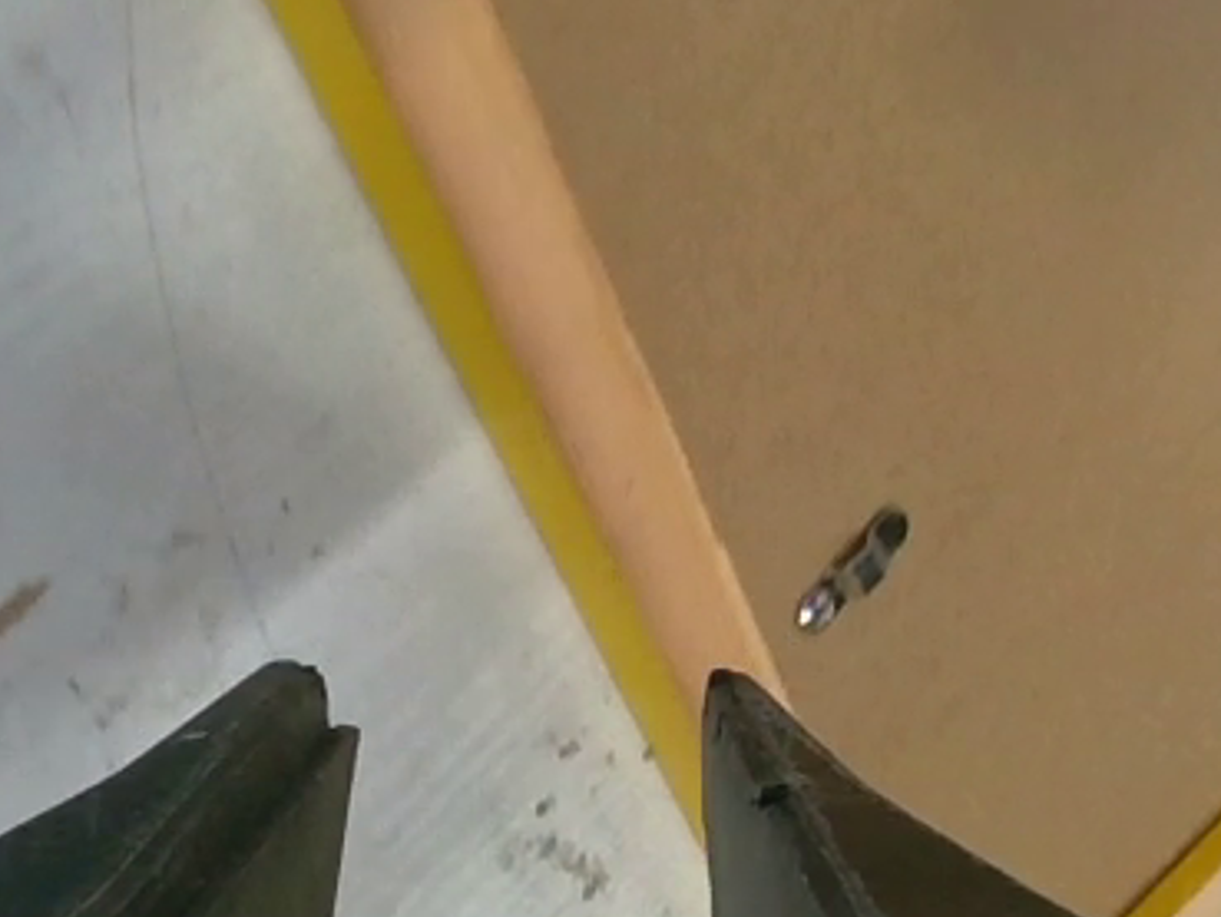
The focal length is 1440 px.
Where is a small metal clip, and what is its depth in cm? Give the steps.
Position in the image: (848, 567)
Edge pixels: (802, 631), (905, 518)
Apparent span = sqrt((905 - 802)^2 + (631 - 518)^2) = 153 px
Actual span ≈ 2.4 cm
Depth = focal length * actual span / apparent span = 1440 * 2.4 / 153 = 22.6 cm
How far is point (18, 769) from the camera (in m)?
0.166
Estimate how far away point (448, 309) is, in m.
0.176
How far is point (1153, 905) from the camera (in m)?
0.291
